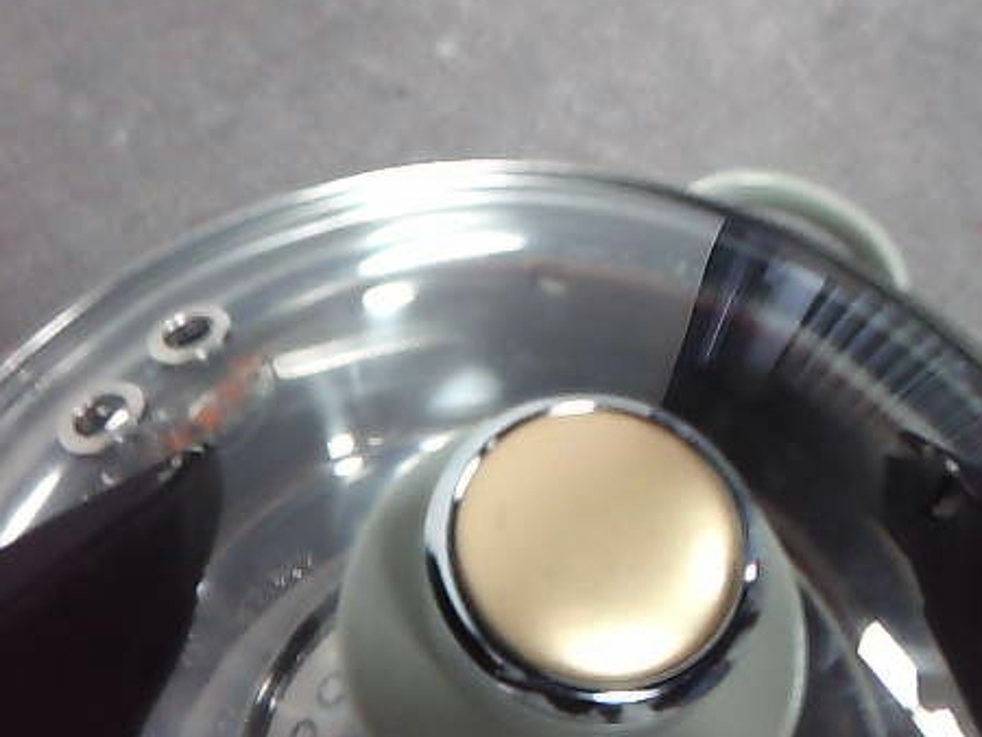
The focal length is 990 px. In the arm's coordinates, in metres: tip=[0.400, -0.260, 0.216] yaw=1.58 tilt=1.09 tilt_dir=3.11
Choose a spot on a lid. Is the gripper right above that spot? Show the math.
Lid: pixel (334, 334)
Spot straight below the gripper: (554, 489)
Gap right in the image ~ -0.046 m
Gap up in the image ~ 0.072 m
Image right, in the arm's axes = (cos(yaw), sin(yaw)) = (cos(1.58), sin(1.58)) = (-0.009, 1.000)
Image up, in the arm's axes = (-sin(yaw), cos(yaw)) = (-1.000, -0.009)
Move = gap right * image right + gap up * image up = -0.046 * (-0.009, 1.000) + 0.072 * (-1.000, -0.009) = (-0.072, -0.047) m
Target = tip + move = (0.400, -0.260) + (-0.072, -0.047) = (0.328, -0.307) m
Distance to move = sqrt((-0.072)**2 + (-0.047)**2) = 0.086 m
Lined up (within 0.02 m)? 0.086 >= 0.02, so no
